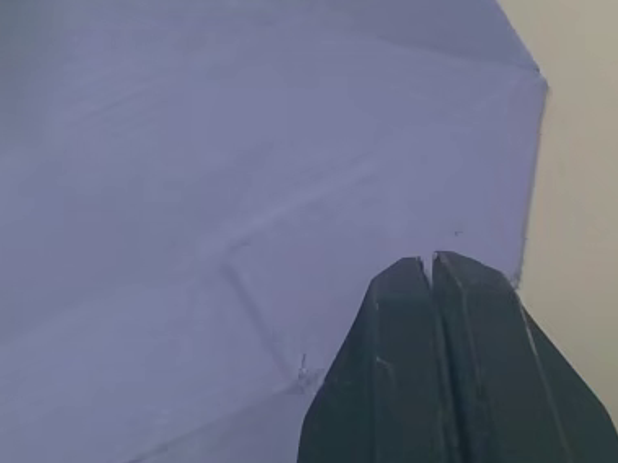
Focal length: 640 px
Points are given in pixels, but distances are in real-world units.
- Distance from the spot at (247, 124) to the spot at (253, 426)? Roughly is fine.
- About 6 centimetres
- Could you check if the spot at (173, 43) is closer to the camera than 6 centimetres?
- No
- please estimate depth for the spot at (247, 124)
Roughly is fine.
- About 13 centimetres
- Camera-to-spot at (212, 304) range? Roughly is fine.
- About 11 centimetres
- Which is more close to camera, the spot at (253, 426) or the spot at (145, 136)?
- The spot at (253, 426)
